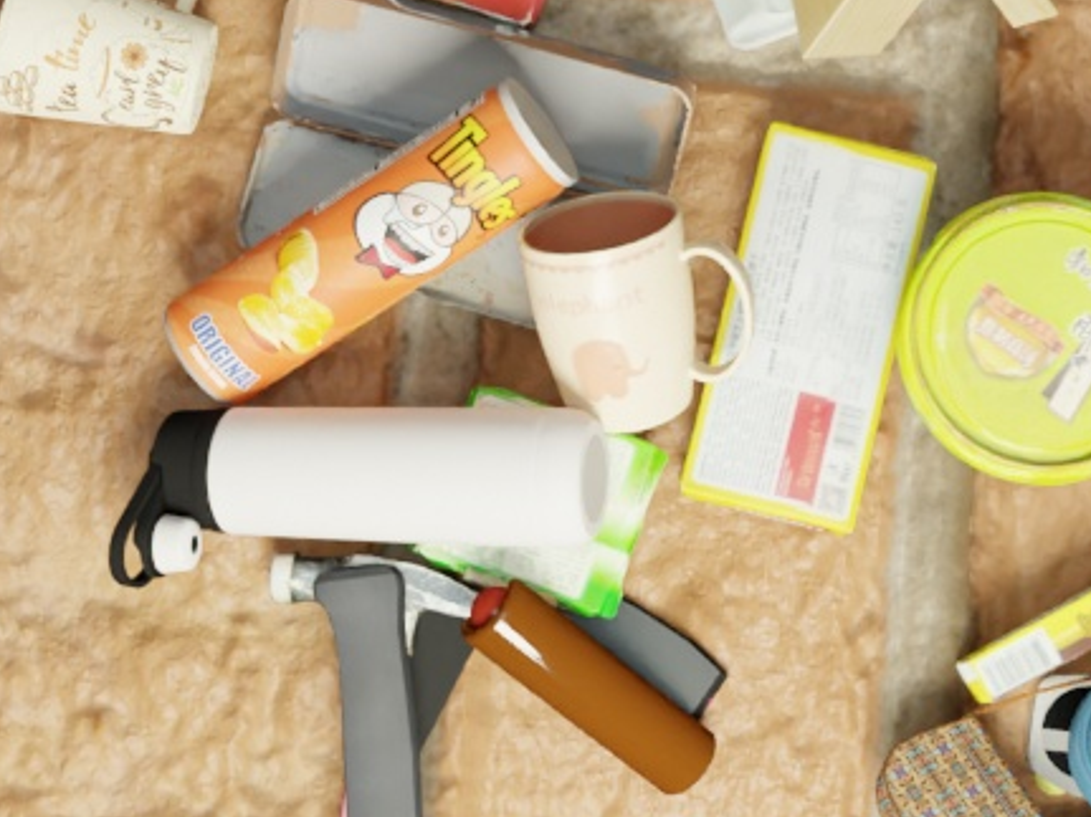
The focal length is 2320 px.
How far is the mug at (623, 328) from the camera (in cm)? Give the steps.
Opposite edges: (636, 192), (636, 433)
Physical span across the view ≈ 12.0 cm
Span in pixels = 433 - 192 = 241 px
Depth = focal length × physical span / span in pixels = 2320 × 12.0 / 241 = 115.5 cm
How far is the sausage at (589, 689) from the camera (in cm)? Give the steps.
Opposite edges: (476, 597), (705, 773)
Physical span across the view ≈ 14.5 cm
Span in pixels = √((705 - 476)² + (773 - 597)²) = 289 px
Depth = focal length × physical span / span in pixels = 2320 × 14.5 / 289 = 116.4 cm
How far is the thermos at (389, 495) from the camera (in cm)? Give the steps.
Opposite edges: (130, 499), (607, 461)
Physical span across the view ≈ 23.4 cm
Span in pixels = √((607 - 130)² + (499 - 461)²) = 479 px
Depth = focal length × physical span / span in pixels = 2320 × 23.4 / 479 = 113.3 cm
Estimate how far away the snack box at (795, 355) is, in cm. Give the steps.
Opposite edges: (855, 141), (764, 517)
Physical span across the view ≈ 20.2 cm
Span in pixels = √((855 - 764)² + (517 - 141)²) = 387 px
Depth = focal length × physical span / span in pixels = 2320 × 20.2 / 387 = 121.1 cm
